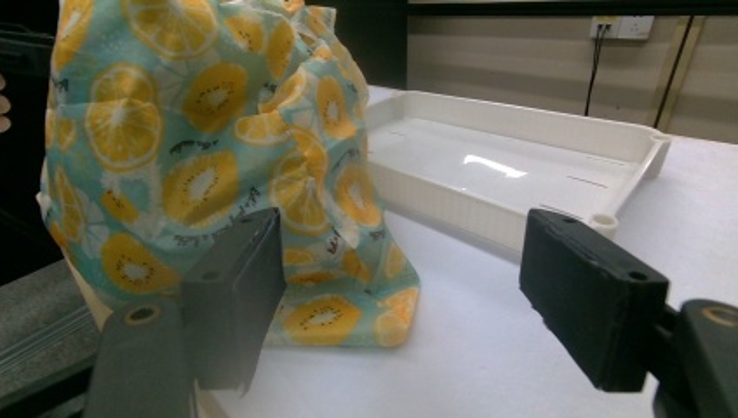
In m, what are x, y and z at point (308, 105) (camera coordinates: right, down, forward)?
(-0.035, -0.060, 0.221)

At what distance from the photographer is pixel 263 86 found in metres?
0.217

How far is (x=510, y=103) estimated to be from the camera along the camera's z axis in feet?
5.341

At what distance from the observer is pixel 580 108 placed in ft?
4.767

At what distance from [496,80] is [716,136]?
2.522ft

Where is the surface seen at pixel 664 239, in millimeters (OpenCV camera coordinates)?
(217, 23, 276)

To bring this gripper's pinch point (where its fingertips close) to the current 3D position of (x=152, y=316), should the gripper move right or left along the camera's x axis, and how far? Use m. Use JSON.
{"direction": "left", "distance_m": 0.045}

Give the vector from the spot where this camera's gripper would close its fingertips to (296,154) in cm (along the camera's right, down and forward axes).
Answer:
(-4.9, -3.7, 10.0)

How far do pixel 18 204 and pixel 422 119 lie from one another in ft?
4.330

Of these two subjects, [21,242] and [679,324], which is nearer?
[679,324]

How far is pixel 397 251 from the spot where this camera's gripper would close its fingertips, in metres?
0.143

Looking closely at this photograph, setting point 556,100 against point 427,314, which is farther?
point 556,100

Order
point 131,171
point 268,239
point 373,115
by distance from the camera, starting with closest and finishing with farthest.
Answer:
1. point 268,239
2. point 131,171
3. point 373,115

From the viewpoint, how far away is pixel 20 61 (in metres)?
0.285

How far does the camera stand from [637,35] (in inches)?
48.10

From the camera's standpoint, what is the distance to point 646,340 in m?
0.069

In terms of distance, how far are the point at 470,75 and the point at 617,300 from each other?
1.777 m

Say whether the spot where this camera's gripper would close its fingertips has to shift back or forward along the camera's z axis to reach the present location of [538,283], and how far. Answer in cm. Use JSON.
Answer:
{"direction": "back", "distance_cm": 2.1}

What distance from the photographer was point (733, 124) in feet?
3.850

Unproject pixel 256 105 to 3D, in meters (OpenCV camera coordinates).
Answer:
(-0.064, -0.059, 0.216)

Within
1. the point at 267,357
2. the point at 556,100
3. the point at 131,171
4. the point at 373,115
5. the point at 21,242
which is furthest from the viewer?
the point at 556,100

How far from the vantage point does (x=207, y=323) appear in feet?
0.222

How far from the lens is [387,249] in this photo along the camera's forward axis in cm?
24.6

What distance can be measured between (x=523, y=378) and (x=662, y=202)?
0.731 feet

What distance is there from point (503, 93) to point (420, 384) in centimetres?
164.1

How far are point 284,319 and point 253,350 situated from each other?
160 millimetres

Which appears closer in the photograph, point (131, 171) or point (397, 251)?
point (131, 171)
